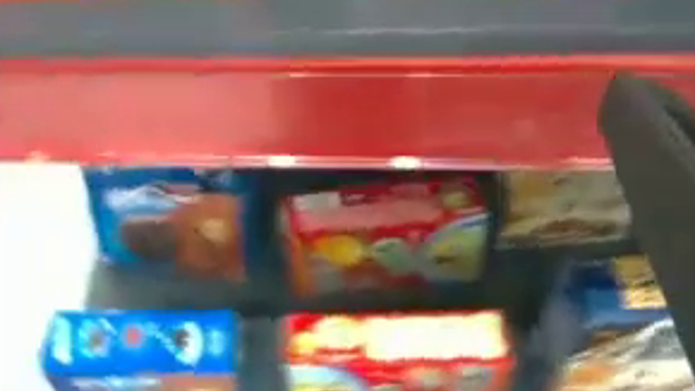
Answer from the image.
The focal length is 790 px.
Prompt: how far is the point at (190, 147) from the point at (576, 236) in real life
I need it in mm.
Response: About 431 mm

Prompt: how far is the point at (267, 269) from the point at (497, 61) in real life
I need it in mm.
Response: About 411 mm

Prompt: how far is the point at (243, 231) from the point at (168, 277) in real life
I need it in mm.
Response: About 89 mm

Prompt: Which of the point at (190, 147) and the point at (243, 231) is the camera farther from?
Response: The point at (243, 231)

